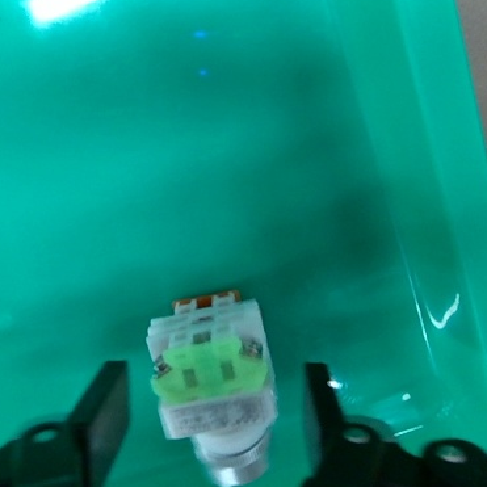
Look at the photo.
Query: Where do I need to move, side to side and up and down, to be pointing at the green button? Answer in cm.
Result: 0.2 left, 0.6 up
